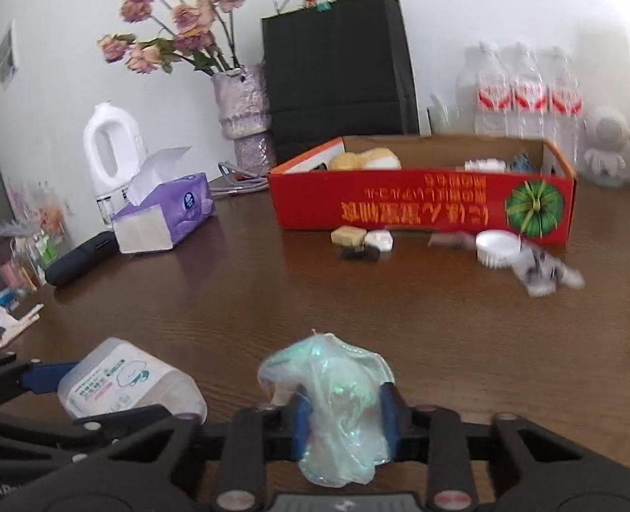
Query: What distance is the crumpled plastic bag seen at (335,409) from the camera at?
A) 1 centimeter
B) 12 centimeters
C) 3 centimeters
D) 5 centimeters
Result: B
Query: How far does pixel (274,470) lie from the point of view of this shot?
A) 16 centimeters
B) 4 centimeters
C) 6 centimeters
D) 10 centimeters
Result: A
Query: Which is nearer to us in this shot, pixel (251,361) or pixel (541,221)?
A) pixel (251,361)
B) pixel (541,221)
Result: A
Query: Assess if pixel (362,173) is at a larger distance from the camera than pixel (72,438).
A) No
B) Yes
Result: B
Query: Tell me how far into the scene pixel (516,150) sits, measured from the camera.
A) 120 centimeters
B) 194 centimeters
C) 74 centimeters
D) 46 centimeters
Result: D
Query: Straight-line distance, pixel (337,330) to pixel (251,361)?
A) 3 centimeters
B) 6 centimeters
C) 2 centimeters
Result: B
Query: Depth estimate for pixel (337,330), please.
A) 25 centimeters
B) 12 centimeters
Result: A
Query: Pixel (541,221) is how far from the crumpled plastic bag seen at (335,409)?
A) 8 centimeters
B) 28 centimeters
C) 15 centimeters
D) 52 centimeters
Result: B
